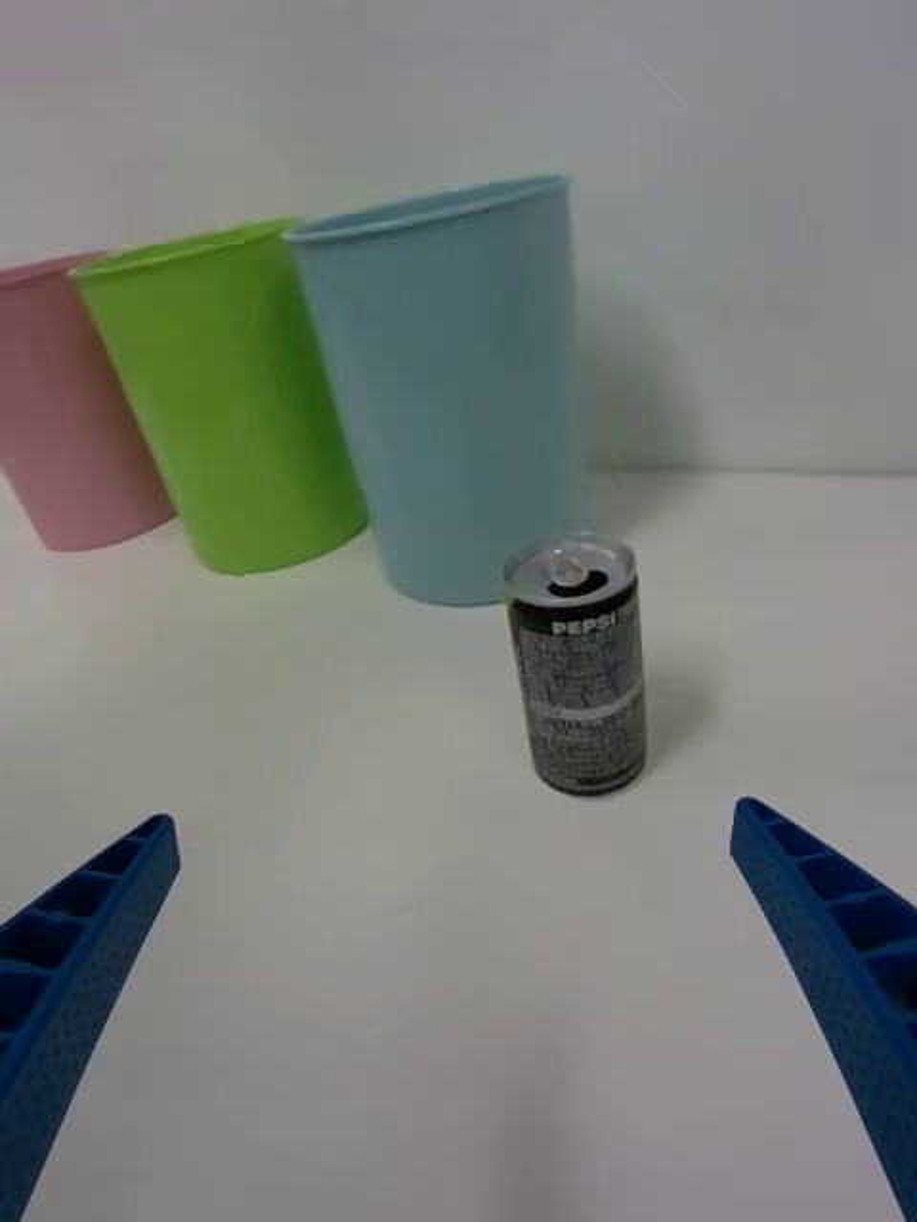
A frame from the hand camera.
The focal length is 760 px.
(1) So how long's the can?
(A) 5 cm
(B) 11 cm
(C) 3 cm
Solution: B
(2) How broad is the can?
(A) 17 cm
(B) 7 cm
(C) 5 cm
(D) 11 cm
Solution: C
(3) Which is closer to the camera if you compare the light blue bin and the can?
(A) the light blue bin
(B) the can
Solution: B
